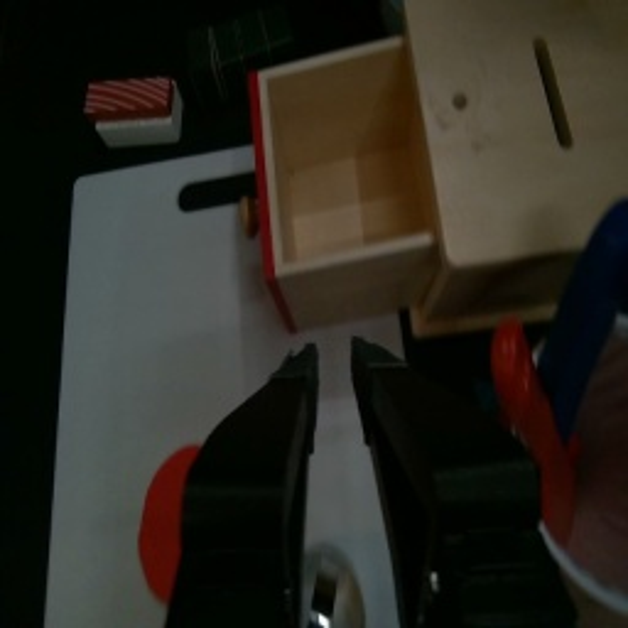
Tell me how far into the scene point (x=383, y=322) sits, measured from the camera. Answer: approx. 291 millimetres
